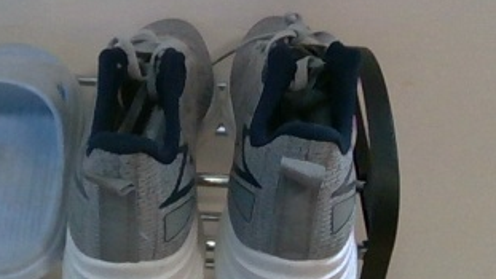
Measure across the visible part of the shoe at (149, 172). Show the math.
Actual size ~ 6.7 cm
Opposite edges: (79, 169), (194, 175)
Size in pixels = sqrt((194 - 79)**2 + (175 - 169)**2) = 115 px
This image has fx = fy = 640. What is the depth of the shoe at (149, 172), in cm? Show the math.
Depth = focal length * actual size / size in pixels = 640 * 6.7 / 115 = 37.3 cm
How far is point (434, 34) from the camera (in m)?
0.558
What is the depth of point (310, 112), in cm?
34.1
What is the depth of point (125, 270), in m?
0.338
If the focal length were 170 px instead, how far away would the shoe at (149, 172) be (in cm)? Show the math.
Depth = focal length * actual size / size in pixels = 170 * 6.7 / 115 = 9.9 cm
